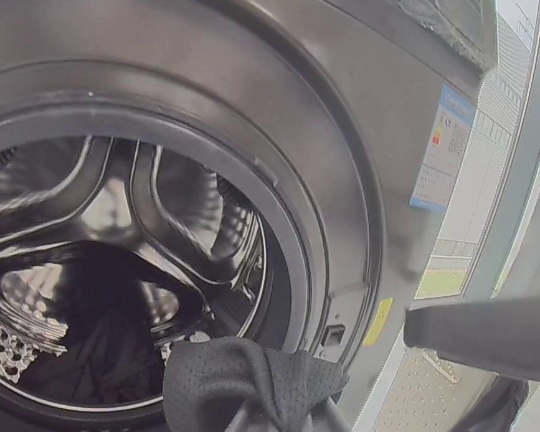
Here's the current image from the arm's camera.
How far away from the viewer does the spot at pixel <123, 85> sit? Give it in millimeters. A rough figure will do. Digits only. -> 156
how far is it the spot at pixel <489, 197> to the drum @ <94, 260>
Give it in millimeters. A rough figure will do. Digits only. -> 1816
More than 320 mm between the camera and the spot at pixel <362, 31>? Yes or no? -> no
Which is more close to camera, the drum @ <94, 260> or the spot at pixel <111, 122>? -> spot at pixel <111, 122>
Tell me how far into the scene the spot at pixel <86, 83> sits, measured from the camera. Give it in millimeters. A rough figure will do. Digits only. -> 147
